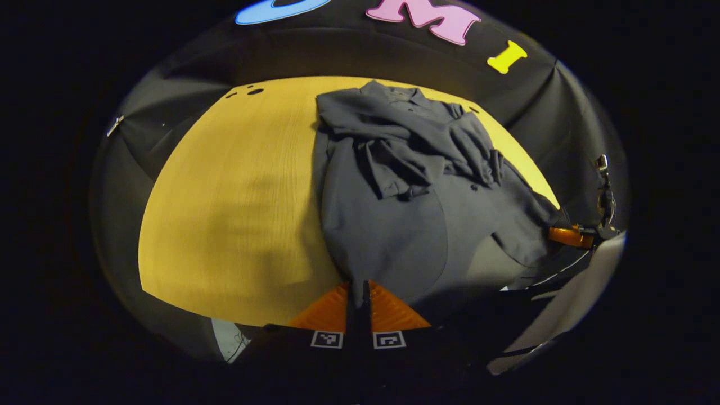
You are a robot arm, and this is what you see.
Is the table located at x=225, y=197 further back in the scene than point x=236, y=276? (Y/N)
Y.
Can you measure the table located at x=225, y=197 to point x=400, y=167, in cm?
Just about 24 cm.
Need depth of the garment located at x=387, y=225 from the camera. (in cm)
Somewhere near 20 cm.
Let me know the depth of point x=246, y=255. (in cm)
16 cm, roughly.
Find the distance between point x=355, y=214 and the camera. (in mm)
That's 194 mm.
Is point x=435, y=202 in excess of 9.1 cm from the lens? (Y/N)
Y.
